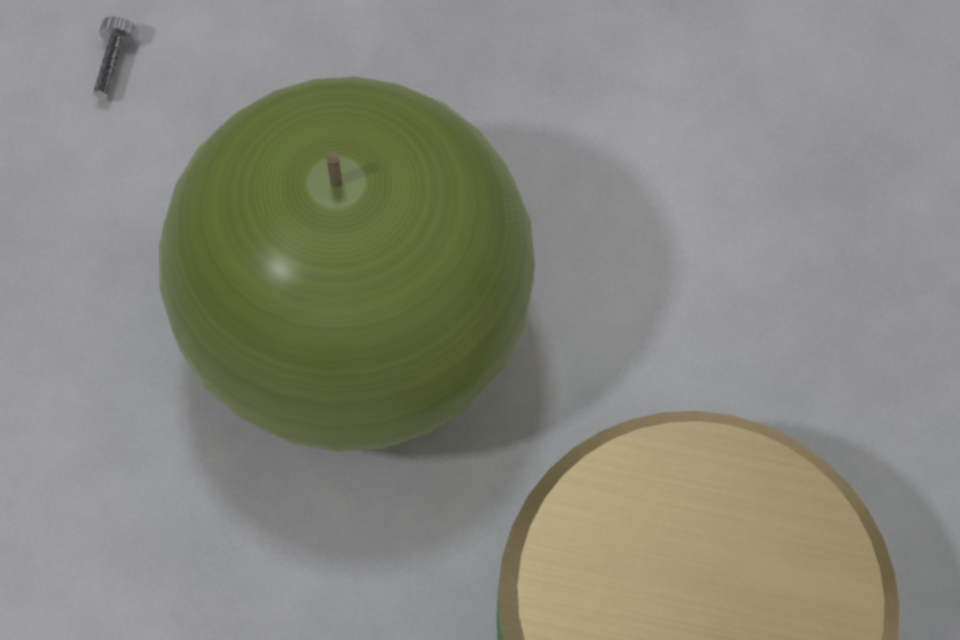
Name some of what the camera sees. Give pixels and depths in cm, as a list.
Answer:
- bolt [116,40]: 46.8 cm

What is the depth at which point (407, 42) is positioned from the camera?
0.476 meters

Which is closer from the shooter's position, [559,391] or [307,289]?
[307,289]

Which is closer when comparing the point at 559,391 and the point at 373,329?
the point at 373,329

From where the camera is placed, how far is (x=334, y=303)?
367 mm

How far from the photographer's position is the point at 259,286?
1.210ft

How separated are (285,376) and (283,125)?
0.174 ft

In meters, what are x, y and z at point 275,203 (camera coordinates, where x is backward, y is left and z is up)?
(-0.371, 0.042, 0.024)

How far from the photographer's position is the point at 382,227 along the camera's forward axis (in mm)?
369

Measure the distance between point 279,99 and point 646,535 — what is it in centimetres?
12.2

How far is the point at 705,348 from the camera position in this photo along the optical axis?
44.0 cm

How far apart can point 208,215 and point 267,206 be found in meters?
0.014

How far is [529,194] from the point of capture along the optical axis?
0.457 meters

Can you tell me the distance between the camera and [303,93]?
15.29 inches

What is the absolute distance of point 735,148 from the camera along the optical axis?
463 millimetres

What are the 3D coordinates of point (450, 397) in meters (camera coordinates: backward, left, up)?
(-0.388, 0.006, -0.017)

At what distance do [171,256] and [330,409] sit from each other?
4.8 cm

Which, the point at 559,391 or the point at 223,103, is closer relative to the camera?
the point at 559,391
